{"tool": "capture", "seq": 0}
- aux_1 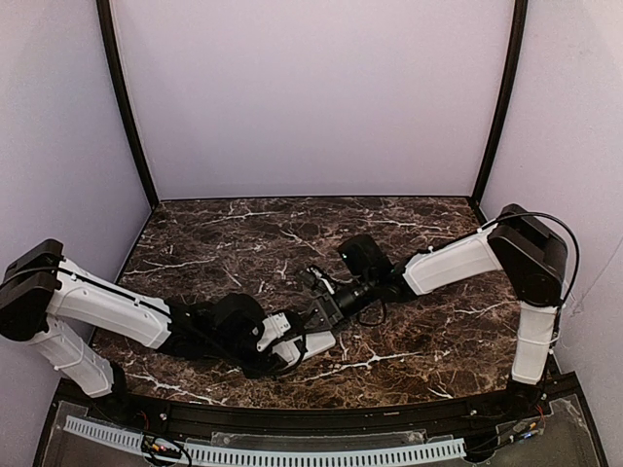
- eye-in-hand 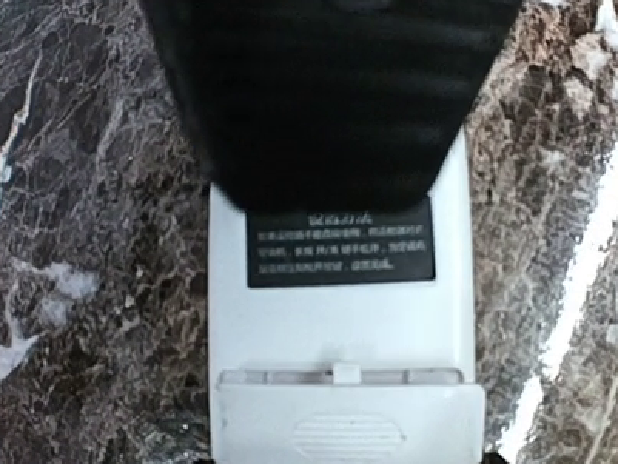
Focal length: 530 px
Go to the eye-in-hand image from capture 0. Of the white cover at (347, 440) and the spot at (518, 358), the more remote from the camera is the spot at (518, 358).
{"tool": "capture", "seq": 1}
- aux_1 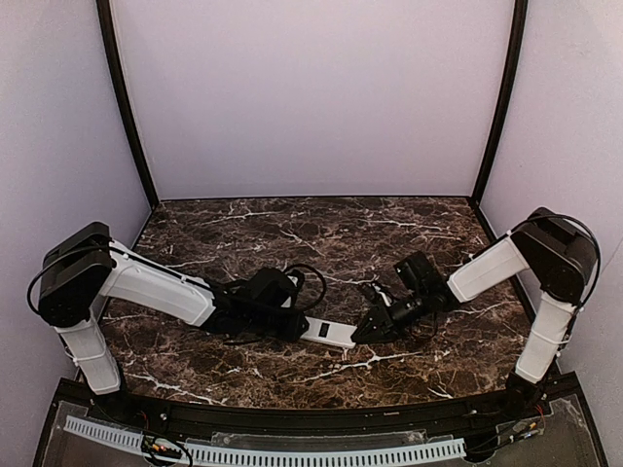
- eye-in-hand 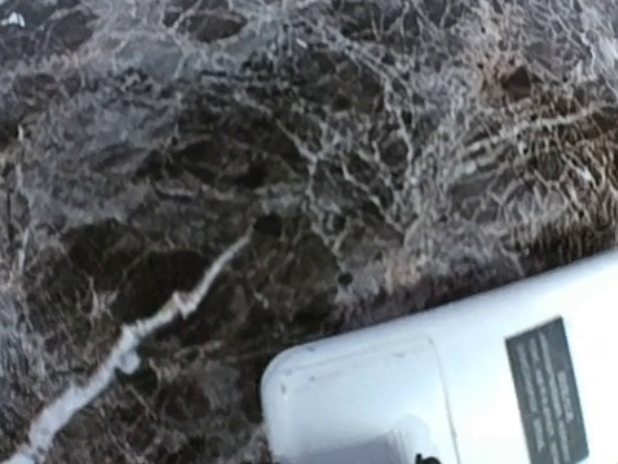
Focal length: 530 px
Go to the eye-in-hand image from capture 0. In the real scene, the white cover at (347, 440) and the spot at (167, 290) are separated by 0.06 m, point to point.
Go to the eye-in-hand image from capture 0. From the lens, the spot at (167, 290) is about 0.12 m away.
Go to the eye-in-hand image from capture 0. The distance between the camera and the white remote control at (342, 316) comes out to 0.10 m.
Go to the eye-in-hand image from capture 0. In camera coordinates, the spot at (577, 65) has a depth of 0.12 m.
